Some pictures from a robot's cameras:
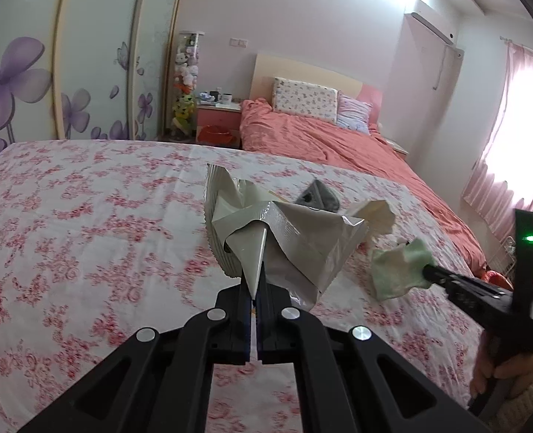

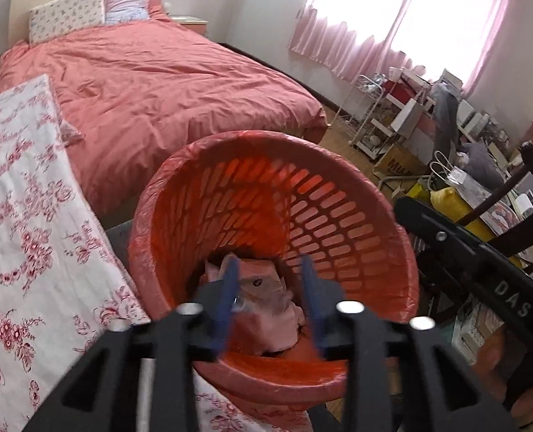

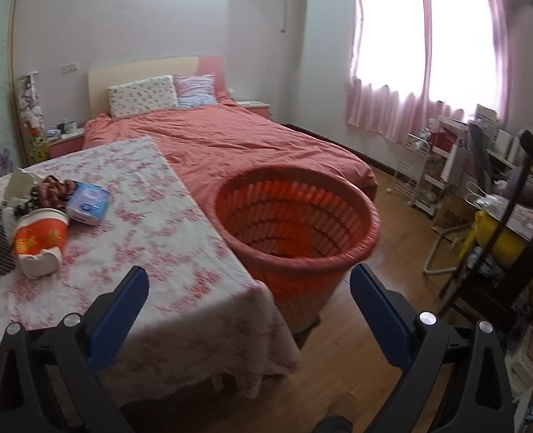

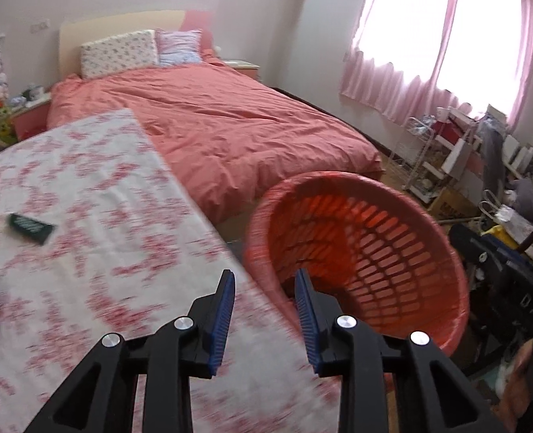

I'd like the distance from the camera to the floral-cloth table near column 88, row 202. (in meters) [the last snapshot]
0.21 metres
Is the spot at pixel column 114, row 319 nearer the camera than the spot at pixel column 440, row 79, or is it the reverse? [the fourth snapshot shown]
the spot at pixel column 114, row 319
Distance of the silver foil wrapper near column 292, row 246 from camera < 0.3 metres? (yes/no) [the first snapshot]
yes
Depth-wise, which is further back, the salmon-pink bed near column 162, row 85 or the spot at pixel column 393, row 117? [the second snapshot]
the spot at pixel column 393, row 117
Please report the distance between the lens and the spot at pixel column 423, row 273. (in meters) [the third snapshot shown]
1.24 metres
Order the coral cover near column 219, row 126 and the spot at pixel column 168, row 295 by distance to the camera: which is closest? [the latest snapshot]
the spot at pixel column 168, row 295
